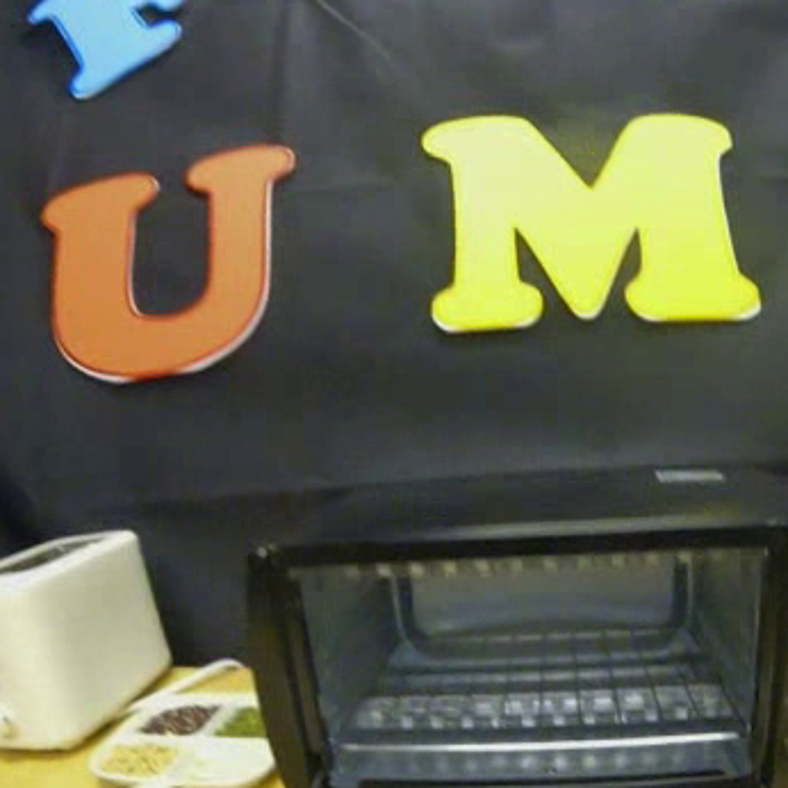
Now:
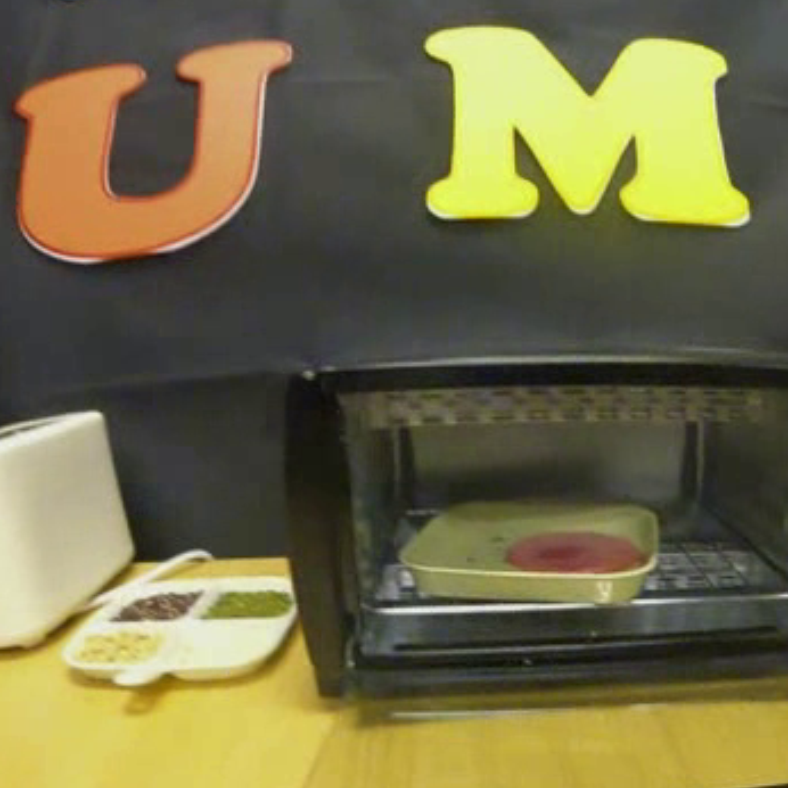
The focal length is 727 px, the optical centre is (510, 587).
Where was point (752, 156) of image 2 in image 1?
[762, 237]
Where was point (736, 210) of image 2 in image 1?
[746, 301]
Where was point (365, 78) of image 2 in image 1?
[366, 181]
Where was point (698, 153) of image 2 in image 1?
[703, 242]
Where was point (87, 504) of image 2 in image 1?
[120, 622]
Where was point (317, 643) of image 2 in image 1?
[290, 777]
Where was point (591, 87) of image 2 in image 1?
[590, 177]
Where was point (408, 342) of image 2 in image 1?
[421, 456]
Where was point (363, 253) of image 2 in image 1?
[375, 368]
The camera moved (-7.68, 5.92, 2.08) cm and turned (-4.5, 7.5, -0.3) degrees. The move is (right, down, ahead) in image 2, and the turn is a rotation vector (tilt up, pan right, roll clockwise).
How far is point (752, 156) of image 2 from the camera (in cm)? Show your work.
Same point in image 1: (762, 237)
Lens distortion: too large to triangulate
Estimated depth ≈ 59.0 cm
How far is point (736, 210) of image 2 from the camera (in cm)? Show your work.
Same point in image 1: (746, 301)
Lens distortion: too large to triangulate
Estimated depth ≈ 61.0 cm
